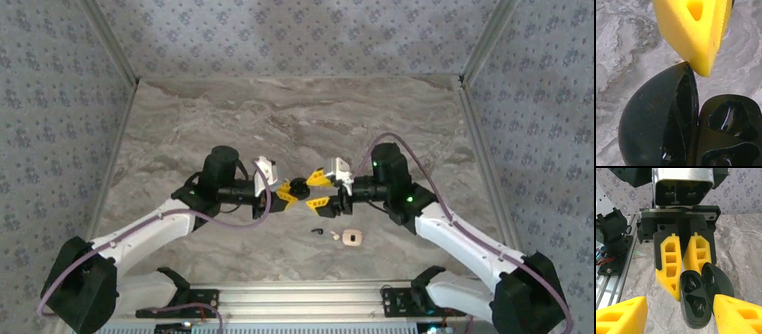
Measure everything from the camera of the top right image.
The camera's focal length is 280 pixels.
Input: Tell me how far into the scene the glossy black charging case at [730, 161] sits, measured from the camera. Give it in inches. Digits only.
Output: 3.0
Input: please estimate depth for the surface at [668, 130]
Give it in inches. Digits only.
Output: 2.7
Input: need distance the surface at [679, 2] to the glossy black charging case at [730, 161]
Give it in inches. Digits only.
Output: 2.0
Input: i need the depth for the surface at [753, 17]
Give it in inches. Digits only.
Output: 21.8
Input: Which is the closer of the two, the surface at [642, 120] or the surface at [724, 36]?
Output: surface at [642, 120]
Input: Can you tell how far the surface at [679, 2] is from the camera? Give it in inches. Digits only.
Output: 3.5
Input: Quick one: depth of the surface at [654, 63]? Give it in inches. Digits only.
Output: 17.4
